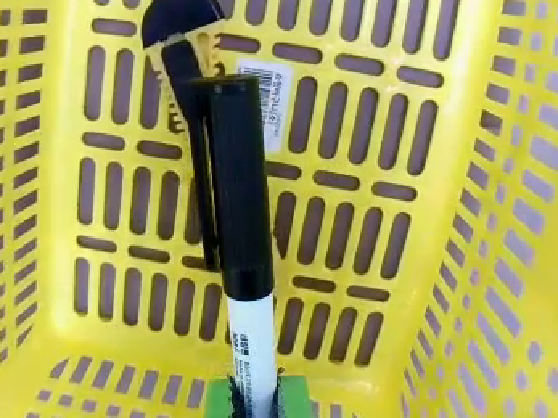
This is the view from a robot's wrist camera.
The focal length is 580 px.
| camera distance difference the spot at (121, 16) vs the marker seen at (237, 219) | 12.4 cm |
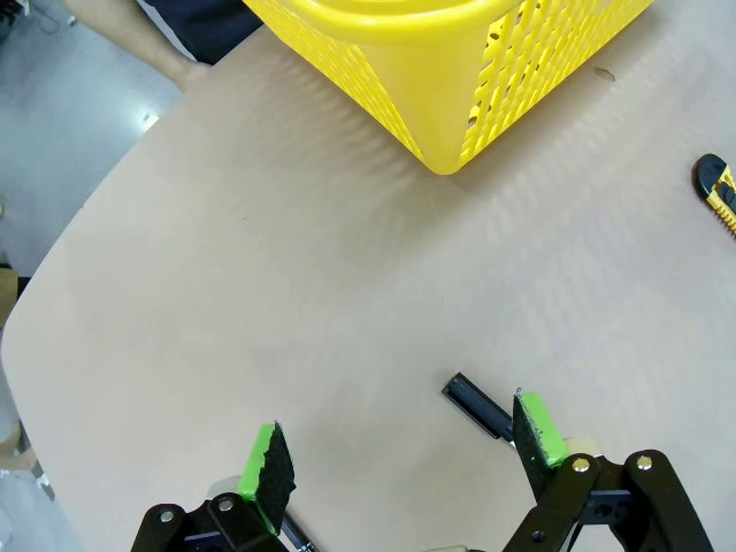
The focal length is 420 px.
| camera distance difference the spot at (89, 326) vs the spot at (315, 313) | 4.0 cm |
